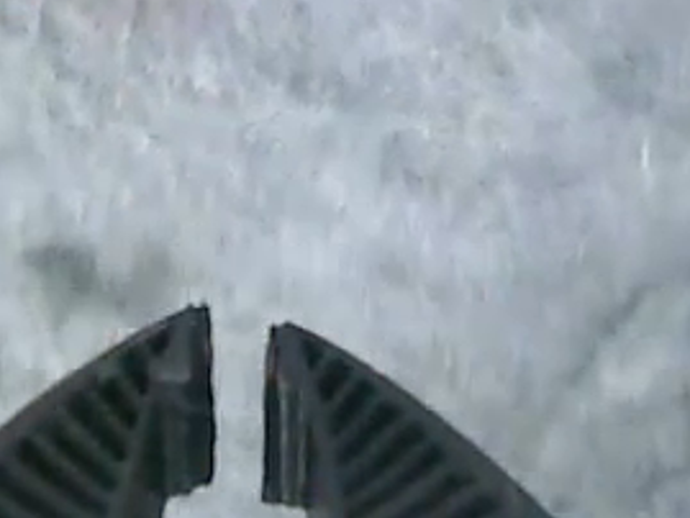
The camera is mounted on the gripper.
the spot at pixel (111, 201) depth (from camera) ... 247 mm
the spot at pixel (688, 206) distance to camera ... 250 mm
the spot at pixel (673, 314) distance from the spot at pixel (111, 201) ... 125 mm
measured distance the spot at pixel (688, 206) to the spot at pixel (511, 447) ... 66 mm
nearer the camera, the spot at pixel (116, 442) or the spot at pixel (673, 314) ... the spot at pixel (116, 442)
